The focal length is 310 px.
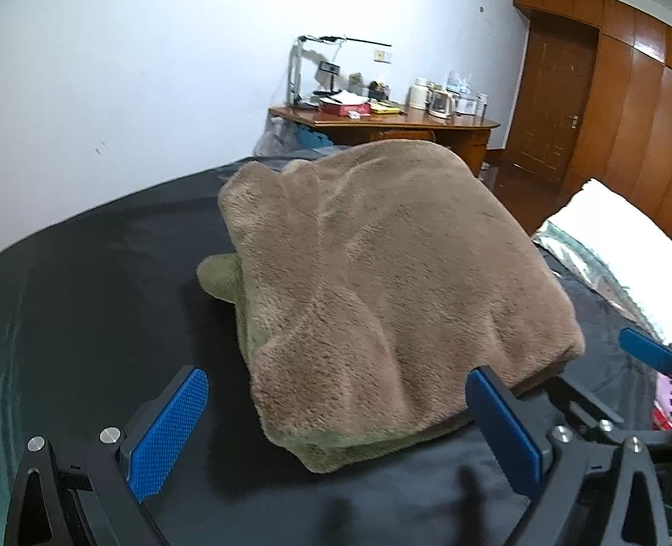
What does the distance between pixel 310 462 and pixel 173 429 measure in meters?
0.101

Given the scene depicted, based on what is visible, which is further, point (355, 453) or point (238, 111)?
point (238, 111)

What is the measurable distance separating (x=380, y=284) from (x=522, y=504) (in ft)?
0.611

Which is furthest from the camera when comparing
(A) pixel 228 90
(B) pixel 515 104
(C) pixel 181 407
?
(B) pixel 515 104

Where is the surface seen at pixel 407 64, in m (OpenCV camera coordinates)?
(0.517, -1.521, 1.851)

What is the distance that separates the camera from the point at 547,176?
123.92 inches

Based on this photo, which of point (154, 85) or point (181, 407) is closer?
point (181, 407)

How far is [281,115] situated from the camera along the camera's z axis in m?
1.435

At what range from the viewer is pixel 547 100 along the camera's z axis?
2717 mm

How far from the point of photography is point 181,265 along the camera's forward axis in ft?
0.981

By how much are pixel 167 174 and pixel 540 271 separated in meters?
1.602

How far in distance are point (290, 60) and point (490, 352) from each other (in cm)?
174.1

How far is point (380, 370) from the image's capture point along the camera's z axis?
0.147m

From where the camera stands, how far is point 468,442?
0.177 metres

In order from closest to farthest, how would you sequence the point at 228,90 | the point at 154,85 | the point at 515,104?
the point at 154,85, the point at 228,90, the point at 515,104

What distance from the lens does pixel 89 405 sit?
0.166m

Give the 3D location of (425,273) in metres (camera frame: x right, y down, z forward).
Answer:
(0.056, 0.000, 0.190)

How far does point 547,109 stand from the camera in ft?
9.101

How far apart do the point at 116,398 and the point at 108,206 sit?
0.355 m

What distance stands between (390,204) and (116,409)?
25.9 centimetres

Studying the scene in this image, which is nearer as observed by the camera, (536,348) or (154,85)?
(536,348)

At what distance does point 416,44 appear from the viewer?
5.833 ft

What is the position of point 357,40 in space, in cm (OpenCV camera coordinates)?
(12.0, -134.4, 141.7)
